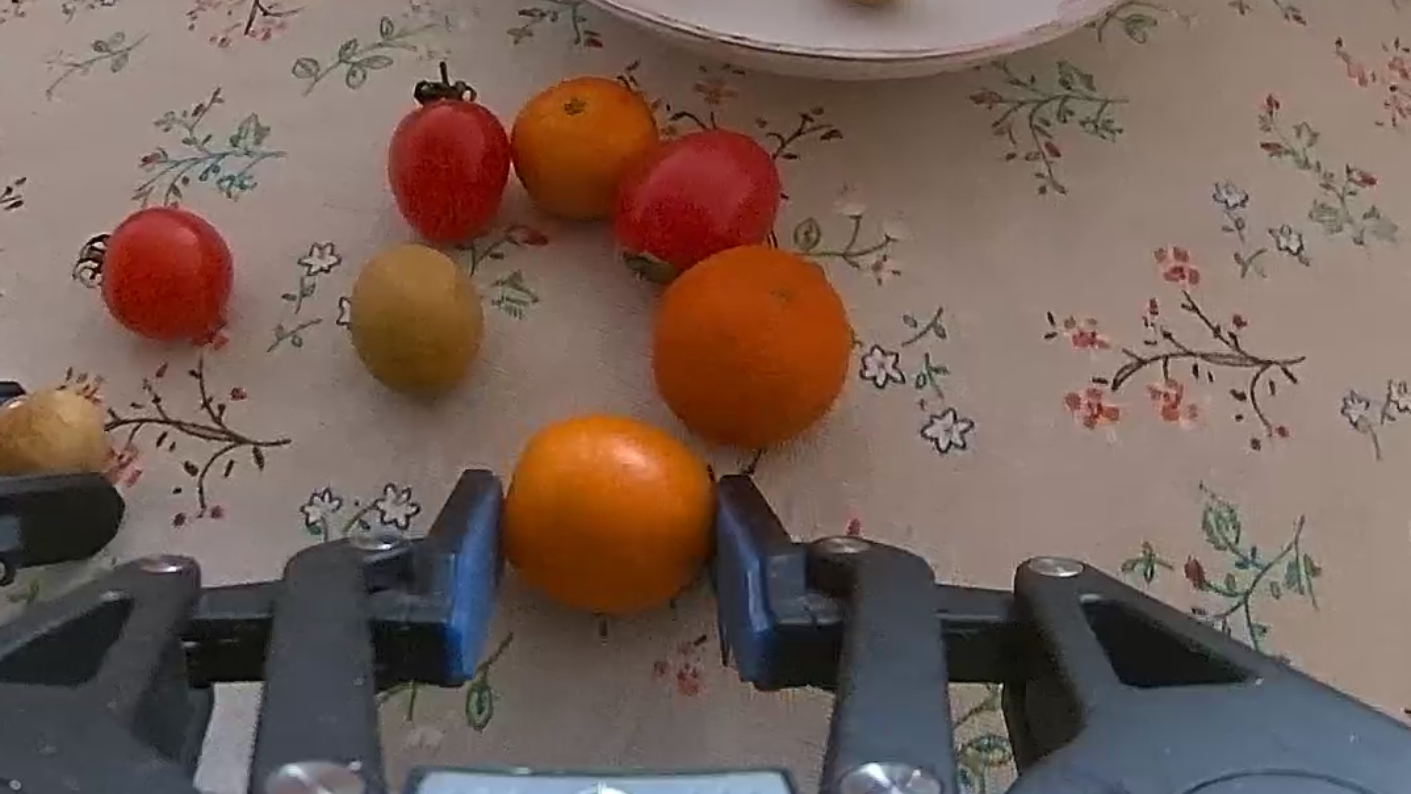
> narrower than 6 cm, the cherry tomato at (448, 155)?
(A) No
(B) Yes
(B) Yes
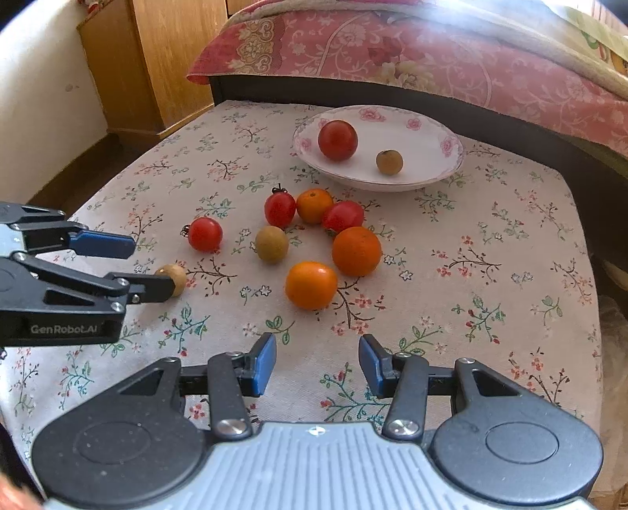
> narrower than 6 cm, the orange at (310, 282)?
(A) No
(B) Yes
(B) Yes
